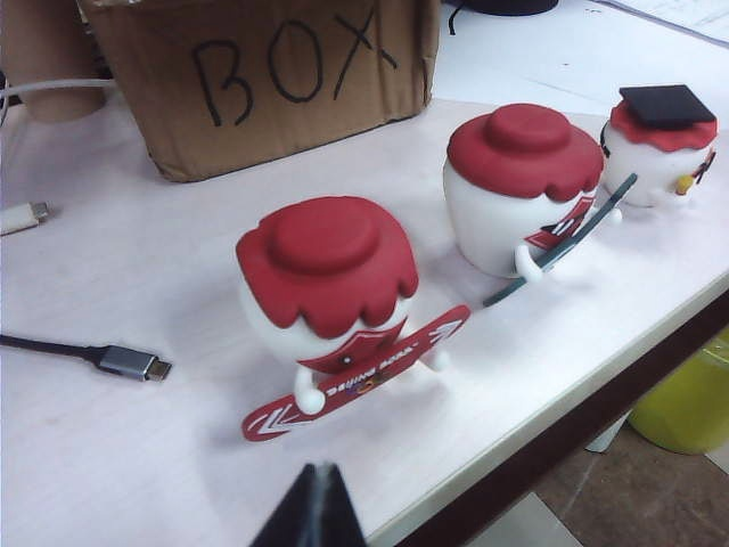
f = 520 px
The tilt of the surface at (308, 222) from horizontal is 1°.
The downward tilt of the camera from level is 45°.
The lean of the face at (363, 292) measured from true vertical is 52°.
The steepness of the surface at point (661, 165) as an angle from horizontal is 80°.
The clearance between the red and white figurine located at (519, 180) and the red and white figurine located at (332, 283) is 3.6 centimetres.
